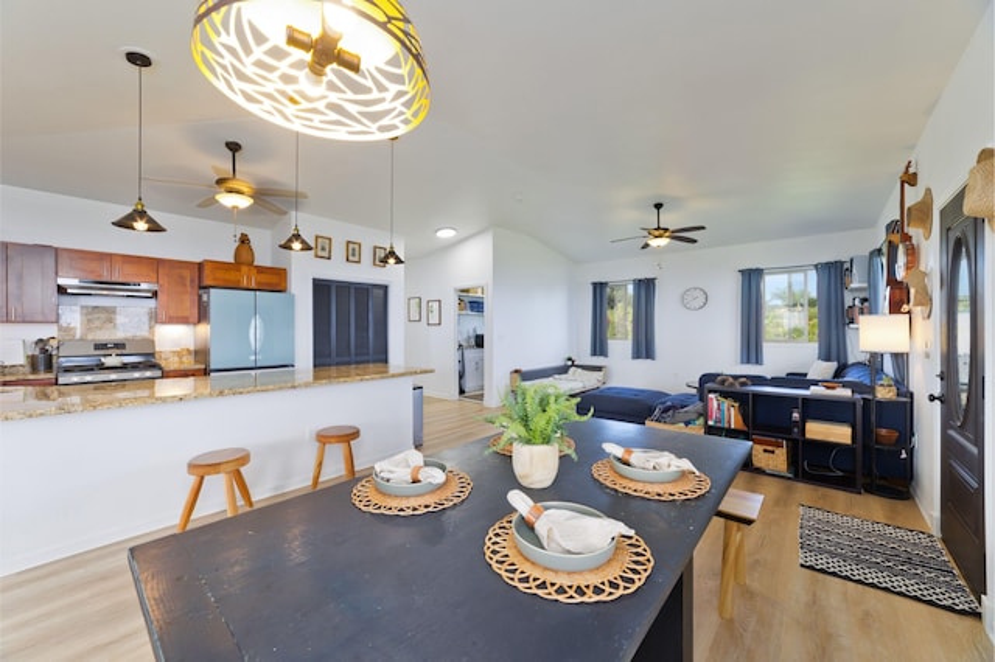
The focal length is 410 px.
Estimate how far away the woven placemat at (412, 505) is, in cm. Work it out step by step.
Edges: (350, 497), (472, 488)
True size ≈ 36.8 cm
Size in pixels = √((472 − 350)² + (497 − 488)²) = 122 px
Distance from the camera = focal length × true size / size in pixels = 410 × 36.8 / 122 = 123.7 cm
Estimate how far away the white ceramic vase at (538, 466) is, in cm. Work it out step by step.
Edges: (511, 464), (559, 464)
True size ≈ 15.3 cm
Size in pixels = 559 − 511 = 48 px
Distance from the camera = focal length × true size / size in pixels = 410 × 15.3 / 48 = 130.7 cm
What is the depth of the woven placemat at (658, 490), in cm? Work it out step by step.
Edges: (591, 474), (709, 491)
True size ≈ 39.0 cm
Size in pixels = √((709 − 591)² + (491 − 474)²) = 119 px
Distance from the camera = focal length × true size / size in pixels = 410 × 39.0 / 119 = 134.4 cm
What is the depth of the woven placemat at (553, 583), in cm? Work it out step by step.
Edges: (483, 546), (649, 576)
True size ≈ 35.3 cm
Size in pixels = √((649 − 483)² + (576 − 546)²) = 169 px
Distance from the camera = focal length × true size / size in pixels = 410 × 35.3 / 169 = 85.6 cm
